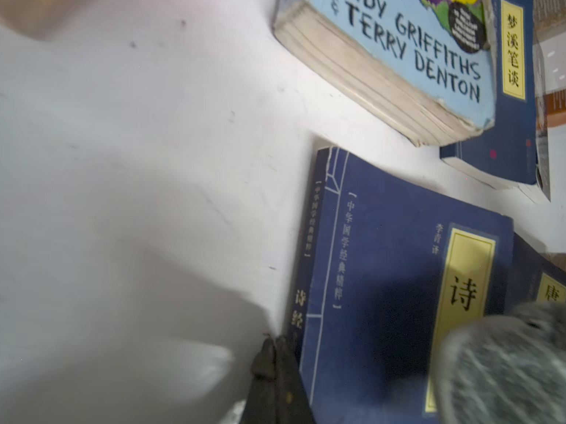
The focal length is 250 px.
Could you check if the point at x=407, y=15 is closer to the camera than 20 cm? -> Yes.
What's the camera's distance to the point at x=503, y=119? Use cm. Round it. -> ~23 cm.
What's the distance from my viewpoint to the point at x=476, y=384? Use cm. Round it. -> ~9 cm.
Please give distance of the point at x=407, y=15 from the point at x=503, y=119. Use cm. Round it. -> ~17 cm.
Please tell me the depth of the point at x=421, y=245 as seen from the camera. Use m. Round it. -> ~0.13 m.
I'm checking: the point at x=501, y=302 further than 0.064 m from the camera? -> Yes.
